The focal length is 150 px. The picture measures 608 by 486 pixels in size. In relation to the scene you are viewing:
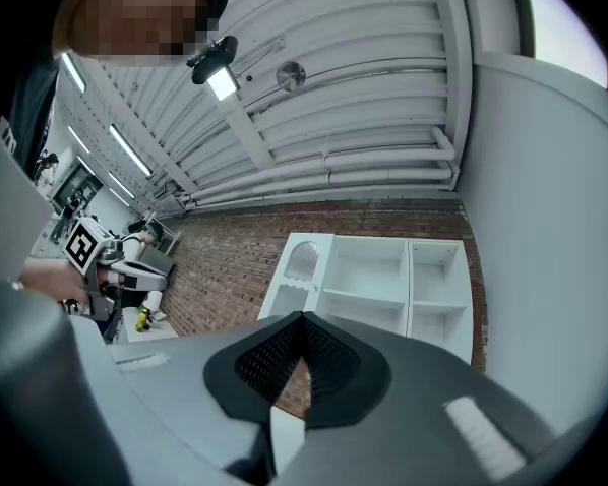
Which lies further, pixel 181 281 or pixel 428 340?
pixel 181 281

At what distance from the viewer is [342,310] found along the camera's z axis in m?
0.864

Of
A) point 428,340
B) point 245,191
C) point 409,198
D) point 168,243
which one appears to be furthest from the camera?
point 168,243

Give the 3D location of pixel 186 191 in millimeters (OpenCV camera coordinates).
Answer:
(-2420, -1042, 2647)

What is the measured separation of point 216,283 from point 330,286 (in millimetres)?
1273

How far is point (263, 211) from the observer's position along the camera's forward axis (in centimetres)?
184.5

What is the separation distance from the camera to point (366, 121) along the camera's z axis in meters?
1.035

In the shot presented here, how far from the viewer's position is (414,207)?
110.9cm

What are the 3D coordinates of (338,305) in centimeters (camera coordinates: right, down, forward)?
(20.6, 38.2, 89.0)

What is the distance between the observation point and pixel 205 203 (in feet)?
7.391

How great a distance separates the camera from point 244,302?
1.238 metres

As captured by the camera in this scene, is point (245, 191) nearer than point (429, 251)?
No

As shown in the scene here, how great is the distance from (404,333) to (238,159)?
2.374 metres

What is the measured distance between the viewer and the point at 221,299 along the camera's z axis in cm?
135.1

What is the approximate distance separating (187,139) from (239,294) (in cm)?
231.0

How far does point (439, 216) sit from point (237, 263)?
6.246 ft

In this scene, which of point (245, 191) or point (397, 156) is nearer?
point (397, 156)

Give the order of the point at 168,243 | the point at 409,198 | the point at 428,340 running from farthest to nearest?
the point at 168,243 > the point at 409,198 > the point at 428,340

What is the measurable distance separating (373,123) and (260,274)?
1.637 m

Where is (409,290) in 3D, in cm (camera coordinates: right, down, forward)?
(46.5, 21.3, 58.9)

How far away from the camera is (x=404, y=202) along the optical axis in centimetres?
117.2

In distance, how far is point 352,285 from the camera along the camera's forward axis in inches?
36.05

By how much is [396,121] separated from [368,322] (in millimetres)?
1502
